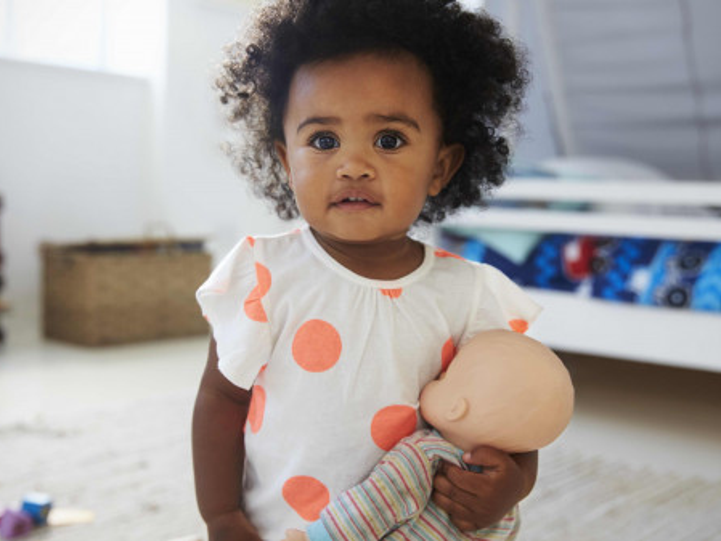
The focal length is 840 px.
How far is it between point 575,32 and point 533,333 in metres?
1.14

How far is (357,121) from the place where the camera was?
0.70 metres

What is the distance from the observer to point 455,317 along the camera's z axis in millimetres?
771

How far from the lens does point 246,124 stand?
84 centimetres

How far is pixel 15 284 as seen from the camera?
10.4ft

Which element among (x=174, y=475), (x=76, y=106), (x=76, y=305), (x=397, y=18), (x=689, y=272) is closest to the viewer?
(x=397, y=18)

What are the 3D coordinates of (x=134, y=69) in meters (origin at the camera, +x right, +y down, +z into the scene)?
(-0.95, -0.85, 3.52)

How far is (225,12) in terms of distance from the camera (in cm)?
351

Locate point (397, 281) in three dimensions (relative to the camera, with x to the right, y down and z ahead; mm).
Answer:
(33, 10, 751)

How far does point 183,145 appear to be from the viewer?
3513 mm

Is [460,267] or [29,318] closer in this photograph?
[460,267]

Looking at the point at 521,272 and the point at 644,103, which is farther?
the point at 644,103

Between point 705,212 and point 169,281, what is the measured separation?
174cm

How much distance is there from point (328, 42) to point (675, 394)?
1.84 metres

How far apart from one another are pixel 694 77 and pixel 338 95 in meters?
2.23

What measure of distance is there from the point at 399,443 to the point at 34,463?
3.54ft

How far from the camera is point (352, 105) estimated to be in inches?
27.5

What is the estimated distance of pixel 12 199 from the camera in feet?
10.3

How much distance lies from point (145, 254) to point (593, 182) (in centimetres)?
159

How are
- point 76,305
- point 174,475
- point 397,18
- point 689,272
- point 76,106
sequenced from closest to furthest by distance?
point 397,18, point 174,475, point 689,272, point 76,305, point 76,106

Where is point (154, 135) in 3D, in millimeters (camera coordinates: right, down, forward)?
(-862, -566, 3500)

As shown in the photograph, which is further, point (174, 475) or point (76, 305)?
point (76, 305)

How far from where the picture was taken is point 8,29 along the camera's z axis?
3122mm
